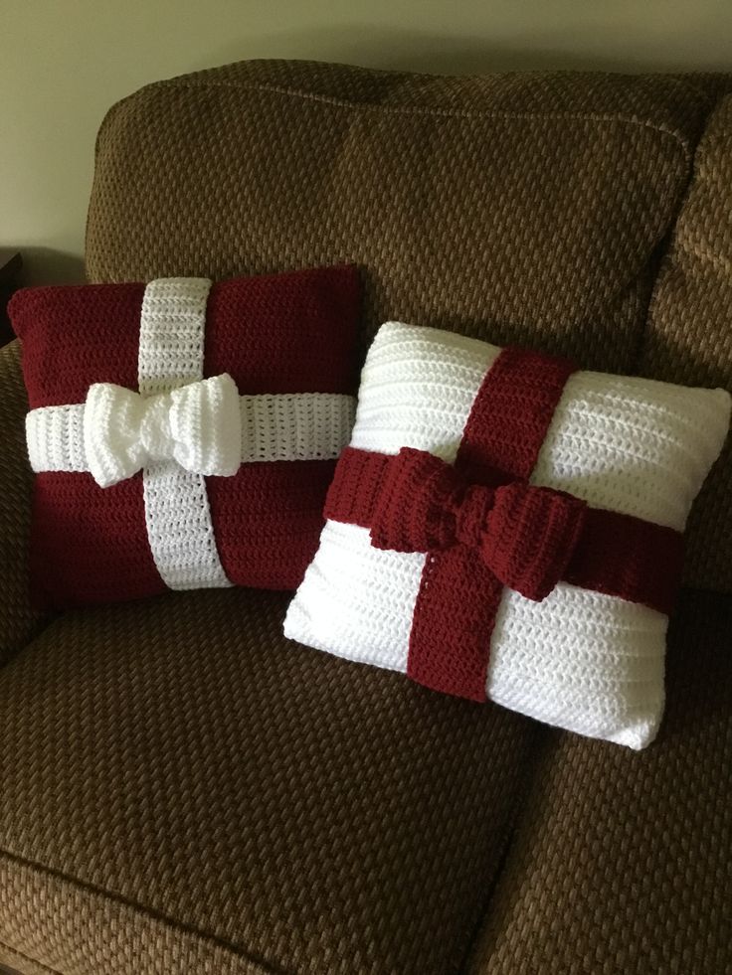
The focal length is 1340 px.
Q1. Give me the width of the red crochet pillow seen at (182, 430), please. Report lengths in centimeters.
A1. 40 cm.

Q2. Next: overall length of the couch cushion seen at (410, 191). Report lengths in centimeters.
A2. 63 cm.

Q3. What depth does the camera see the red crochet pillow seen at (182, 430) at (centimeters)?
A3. 137 cm.

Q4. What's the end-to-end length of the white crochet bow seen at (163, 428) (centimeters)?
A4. 16 cm.

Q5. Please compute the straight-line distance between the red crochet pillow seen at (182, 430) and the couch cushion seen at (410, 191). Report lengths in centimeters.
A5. 36 cm.

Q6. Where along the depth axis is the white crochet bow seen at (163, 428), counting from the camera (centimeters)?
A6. 138 cm.

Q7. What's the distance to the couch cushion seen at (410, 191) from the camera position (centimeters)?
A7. 146 cm.

